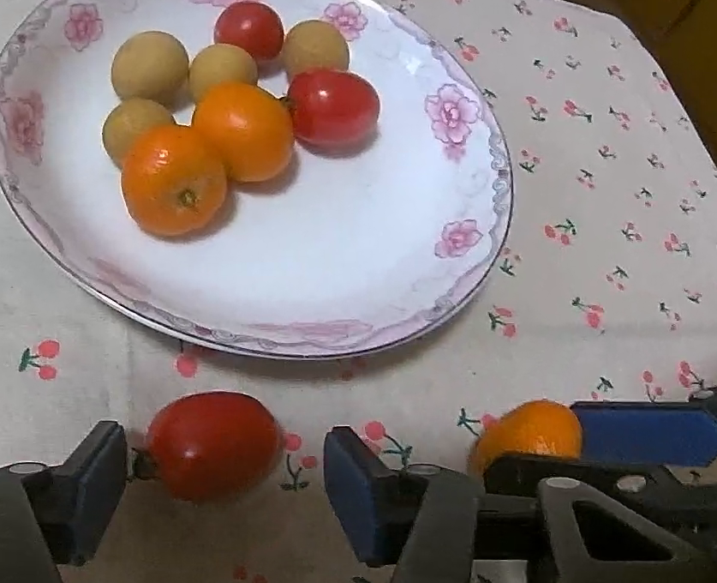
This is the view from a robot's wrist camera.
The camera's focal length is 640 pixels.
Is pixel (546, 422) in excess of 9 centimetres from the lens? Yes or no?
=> yes
